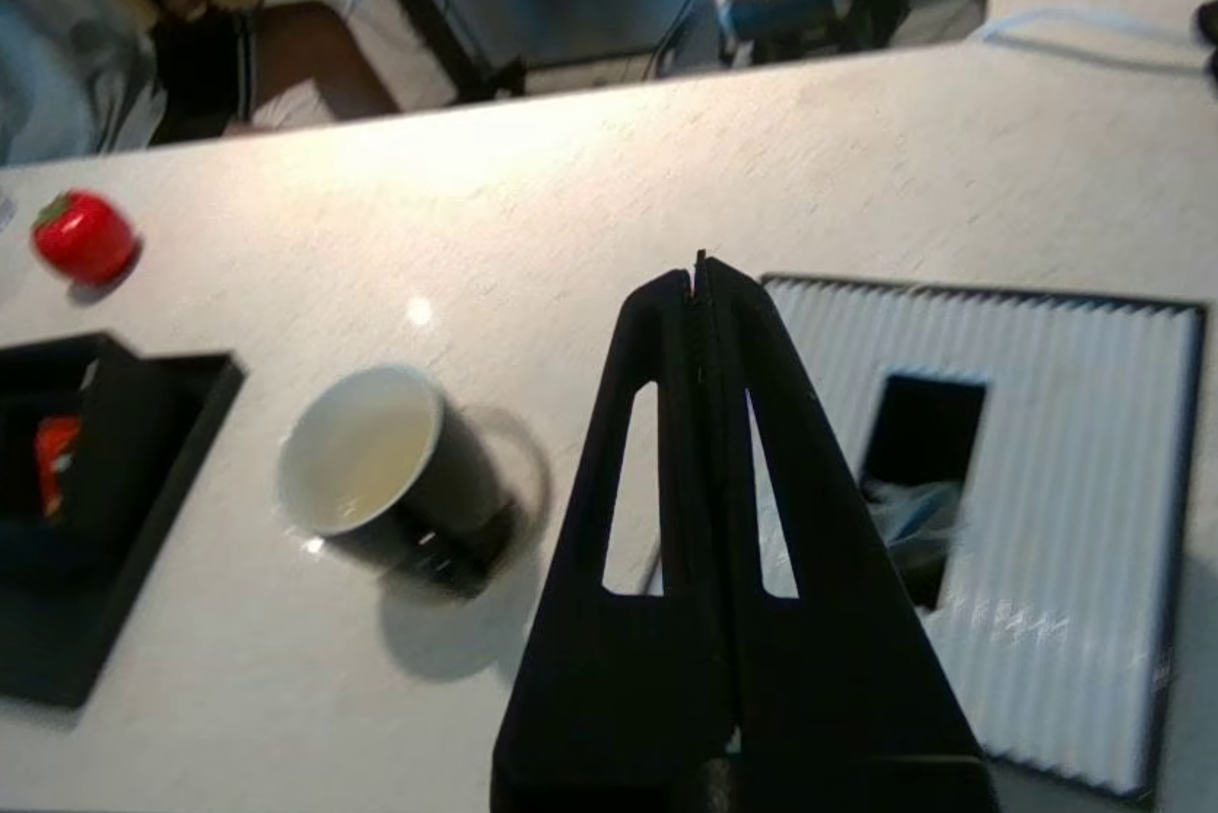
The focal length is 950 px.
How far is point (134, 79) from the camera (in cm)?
141.0
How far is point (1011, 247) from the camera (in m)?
0.466
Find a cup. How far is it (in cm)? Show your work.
Position in the image: (377, 434)
Edge pixels: (299, 418), (510, 534)
Span in pixels = √((510 − 299)² + (534 − 418)²) = 241 px
Physical span ≈ 11.9 cm
Depth = focal length × physical span / span in pixels = 950 × 11.9 / 241 = 46.9 cm
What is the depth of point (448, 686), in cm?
45.7
